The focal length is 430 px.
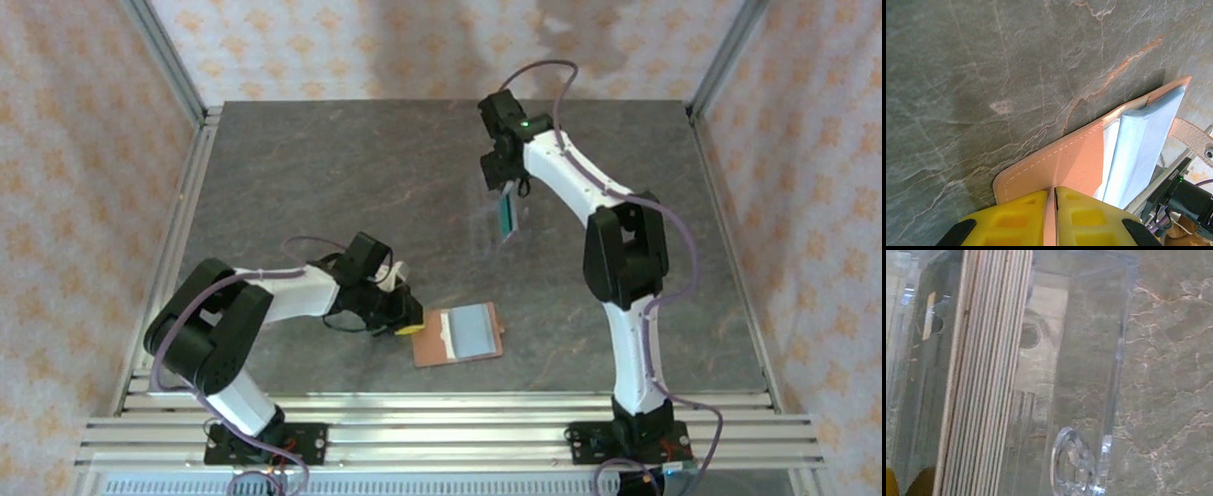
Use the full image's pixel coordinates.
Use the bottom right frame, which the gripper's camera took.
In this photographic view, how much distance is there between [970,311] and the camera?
0.080 meters

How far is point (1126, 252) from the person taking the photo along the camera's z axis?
0.192 m

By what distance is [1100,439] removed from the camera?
0.196m

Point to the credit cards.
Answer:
(980, 432)

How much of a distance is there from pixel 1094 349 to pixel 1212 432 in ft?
0.242

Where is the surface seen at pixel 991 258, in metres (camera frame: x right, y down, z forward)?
(-0.011, -0.021, 0.080)

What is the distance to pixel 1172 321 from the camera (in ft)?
0.653

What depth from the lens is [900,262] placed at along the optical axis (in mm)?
175

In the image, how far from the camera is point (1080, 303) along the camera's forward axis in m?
0.190

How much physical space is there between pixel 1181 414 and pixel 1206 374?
0.078 feet

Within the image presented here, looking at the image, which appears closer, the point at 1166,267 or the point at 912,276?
the point at 912,276

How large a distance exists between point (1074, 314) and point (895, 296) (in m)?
0.073

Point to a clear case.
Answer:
(1080, 399)

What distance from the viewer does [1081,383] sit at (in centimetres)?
19.3

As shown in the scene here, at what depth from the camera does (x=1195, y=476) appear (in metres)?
0.207

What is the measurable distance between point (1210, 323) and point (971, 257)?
0.508 ft

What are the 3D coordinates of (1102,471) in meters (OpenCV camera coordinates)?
(0.024, 0.044, 0.198)
